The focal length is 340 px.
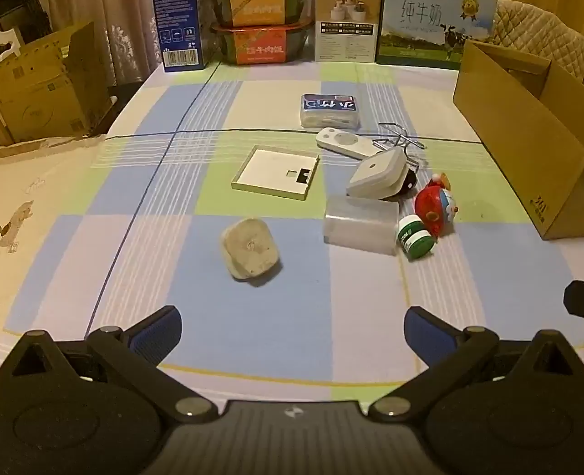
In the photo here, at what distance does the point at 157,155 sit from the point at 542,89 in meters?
0.708

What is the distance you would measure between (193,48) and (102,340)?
657 mm

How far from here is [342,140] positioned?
432 mm

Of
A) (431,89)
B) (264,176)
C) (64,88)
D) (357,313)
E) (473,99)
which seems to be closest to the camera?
(357,313)

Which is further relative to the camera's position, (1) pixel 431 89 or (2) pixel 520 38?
(2) pixel 520 38

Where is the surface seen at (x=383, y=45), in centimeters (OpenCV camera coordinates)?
(18.8, -39.5, 60.2)

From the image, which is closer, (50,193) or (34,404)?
(34,404)

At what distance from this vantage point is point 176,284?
0.301 meters

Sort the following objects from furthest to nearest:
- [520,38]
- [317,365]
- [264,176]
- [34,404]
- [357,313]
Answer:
1. [520,38]
2. [264,176]
3. [357,313]
4. [317,365]
5. [34,404]

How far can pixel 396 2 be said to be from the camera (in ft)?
1.726

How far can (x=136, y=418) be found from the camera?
0.053 m

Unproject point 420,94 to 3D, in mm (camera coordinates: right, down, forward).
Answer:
(235, -259, 550)

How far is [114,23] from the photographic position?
131.1cm

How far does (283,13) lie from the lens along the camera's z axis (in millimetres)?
533

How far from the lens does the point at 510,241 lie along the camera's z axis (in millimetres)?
331

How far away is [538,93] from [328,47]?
0.444m

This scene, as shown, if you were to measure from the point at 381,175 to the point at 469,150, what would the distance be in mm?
223

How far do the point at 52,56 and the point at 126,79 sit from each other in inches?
32.12

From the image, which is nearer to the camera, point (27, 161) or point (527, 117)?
point (527, 117)

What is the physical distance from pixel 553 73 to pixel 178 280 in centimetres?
71.1

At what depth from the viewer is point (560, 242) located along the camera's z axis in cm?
32.5

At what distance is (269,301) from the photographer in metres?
0.291

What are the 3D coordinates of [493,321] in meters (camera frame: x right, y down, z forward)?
(0.186, 0.080, 0.269)
